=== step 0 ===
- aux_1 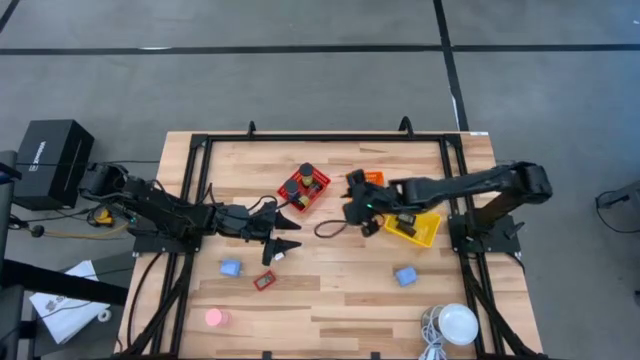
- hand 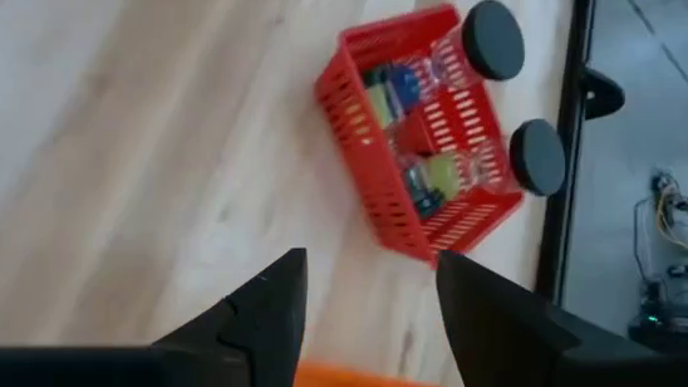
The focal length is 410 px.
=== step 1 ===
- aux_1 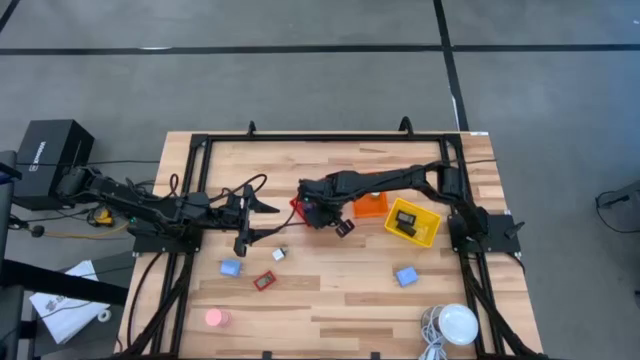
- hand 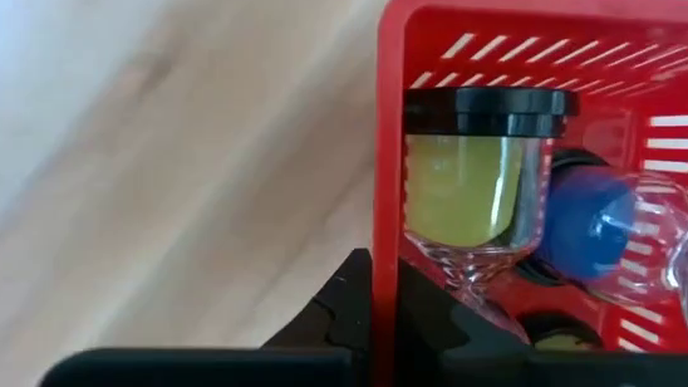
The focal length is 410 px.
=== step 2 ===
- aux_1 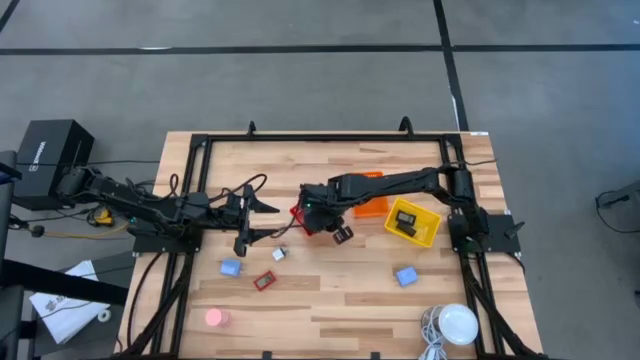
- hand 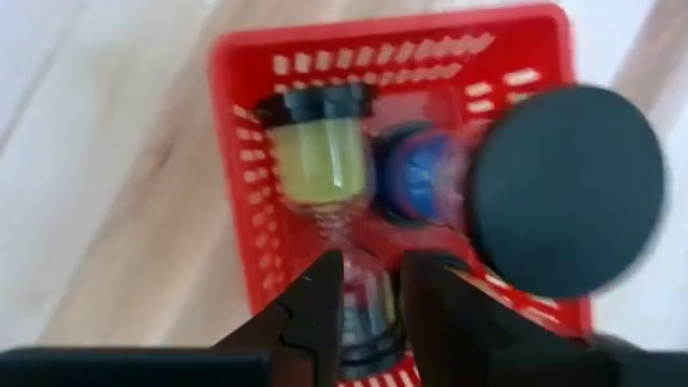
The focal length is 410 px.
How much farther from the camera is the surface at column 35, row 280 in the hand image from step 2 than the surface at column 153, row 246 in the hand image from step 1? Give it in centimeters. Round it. 3cm
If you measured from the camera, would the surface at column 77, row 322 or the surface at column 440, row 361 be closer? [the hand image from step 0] The surface at column 77, row 322
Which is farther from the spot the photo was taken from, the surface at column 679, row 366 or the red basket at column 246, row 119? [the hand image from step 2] The red basket at column 246, row 119
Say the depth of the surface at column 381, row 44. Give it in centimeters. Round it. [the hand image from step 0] 27cm
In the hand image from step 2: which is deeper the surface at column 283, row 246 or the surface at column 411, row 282 The surface at column 283, row 246
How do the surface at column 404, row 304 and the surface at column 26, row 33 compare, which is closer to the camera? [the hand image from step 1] The surface at column 404, row 304
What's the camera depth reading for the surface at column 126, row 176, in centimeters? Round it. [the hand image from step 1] 12cm
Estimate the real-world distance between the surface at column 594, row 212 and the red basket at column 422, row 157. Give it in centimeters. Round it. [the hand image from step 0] 239cm
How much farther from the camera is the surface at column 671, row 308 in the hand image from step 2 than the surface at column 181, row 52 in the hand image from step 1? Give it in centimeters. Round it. 10cm
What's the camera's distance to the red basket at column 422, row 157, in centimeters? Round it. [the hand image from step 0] 30cm
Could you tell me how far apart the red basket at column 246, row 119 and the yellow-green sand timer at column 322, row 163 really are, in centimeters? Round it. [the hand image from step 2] 3cm
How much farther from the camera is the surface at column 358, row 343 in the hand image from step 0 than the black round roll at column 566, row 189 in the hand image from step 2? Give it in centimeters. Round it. 20cm
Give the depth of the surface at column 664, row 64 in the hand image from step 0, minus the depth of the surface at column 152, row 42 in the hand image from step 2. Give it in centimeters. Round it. 302cm
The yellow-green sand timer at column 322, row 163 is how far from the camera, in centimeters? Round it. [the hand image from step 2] 13cm
